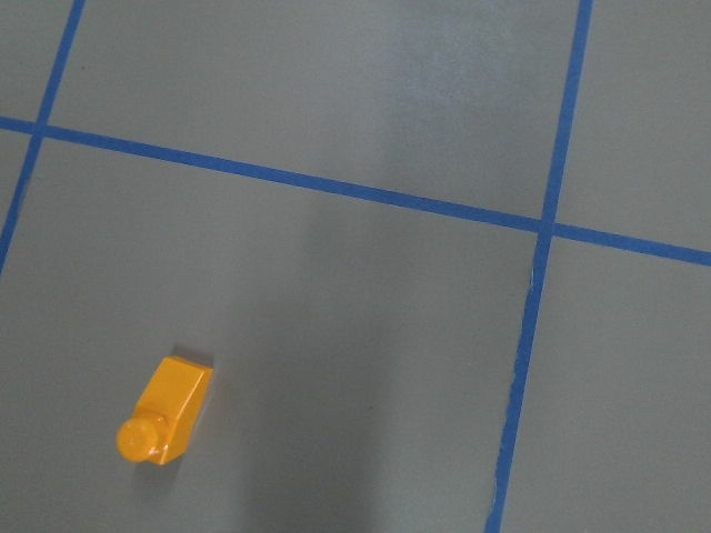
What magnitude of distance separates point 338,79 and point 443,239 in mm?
149

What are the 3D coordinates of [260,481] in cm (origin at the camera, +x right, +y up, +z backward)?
(-6.8, -15.3, -36.4)

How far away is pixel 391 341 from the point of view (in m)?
0.37

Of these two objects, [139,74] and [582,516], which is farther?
[139,74]

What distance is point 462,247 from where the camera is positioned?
0.38 metres

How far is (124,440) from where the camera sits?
318 millimetres

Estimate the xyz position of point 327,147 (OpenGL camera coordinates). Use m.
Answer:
(-0.023, 0.090, -0.393)

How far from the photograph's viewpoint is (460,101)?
0.39m

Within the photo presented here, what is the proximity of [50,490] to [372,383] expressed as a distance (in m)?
0.25

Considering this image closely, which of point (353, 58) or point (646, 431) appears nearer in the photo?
point (646, 431)

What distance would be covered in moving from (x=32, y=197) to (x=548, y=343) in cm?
40.7

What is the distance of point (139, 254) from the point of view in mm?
391

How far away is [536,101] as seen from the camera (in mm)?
387

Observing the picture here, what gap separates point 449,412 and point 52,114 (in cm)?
38.5

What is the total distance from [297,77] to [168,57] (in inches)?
4.18

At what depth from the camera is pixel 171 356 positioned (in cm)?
36.6

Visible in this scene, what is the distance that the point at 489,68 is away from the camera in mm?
393

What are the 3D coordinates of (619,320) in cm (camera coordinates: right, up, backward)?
(18.6, -3.9, -36.3)

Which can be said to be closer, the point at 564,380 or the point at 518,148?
the point at 564,380

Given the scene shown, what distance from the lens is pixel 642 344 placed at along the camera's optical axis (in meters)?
0.36

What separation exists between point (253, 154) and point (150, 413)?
0.20 metres
